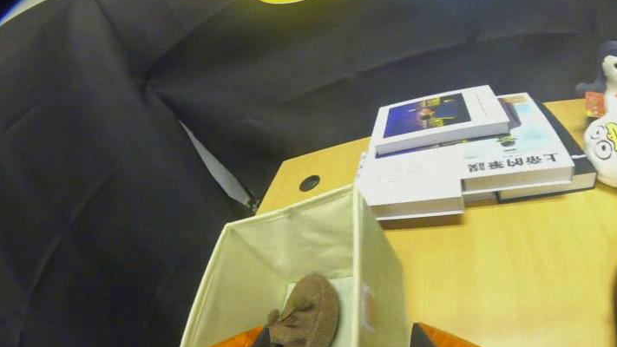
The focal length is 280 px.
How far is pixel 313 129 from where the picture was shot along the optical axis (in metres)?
0.837

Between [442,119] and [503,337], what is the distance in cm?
39.2

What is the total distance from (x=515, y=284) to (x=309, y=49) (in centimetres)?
72.3

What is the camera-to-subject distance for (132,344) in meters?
0.555

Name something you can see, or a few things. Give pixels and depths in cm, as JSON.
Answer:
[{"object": "storage box", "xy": [376, 314], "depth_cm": 20.3}, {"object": "wooden table", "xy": [541, 262], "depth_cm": 24.8}]

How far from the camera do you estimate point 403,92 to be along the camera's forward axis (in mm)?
687

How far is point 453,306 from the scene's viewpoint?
0.273 metres

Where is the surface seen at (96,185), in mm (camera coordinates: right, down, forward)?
(-602, 3, 645)

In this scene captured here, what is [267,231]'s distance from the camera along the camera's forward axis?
355 millimetres

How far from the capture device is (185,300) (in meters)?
0.765

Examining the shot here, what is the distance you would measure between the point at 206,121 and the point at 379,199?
738mm

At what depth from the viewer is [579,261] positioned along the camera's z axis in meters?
0.211

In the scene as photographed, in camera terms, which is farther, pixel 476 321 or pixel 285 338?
pixel 285 338

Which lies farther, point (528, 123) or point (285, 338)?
point (528, 123)

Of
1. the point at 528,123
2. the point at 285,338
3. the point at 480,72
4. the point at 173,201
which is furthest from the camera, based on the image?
the point at 173,201

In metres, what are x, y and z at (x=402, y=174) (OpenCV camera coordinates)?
(0.141, -0.001, 0.417)

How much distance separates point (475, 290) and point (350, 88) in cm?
62.5

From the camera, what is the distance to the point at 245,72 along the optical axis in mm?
773
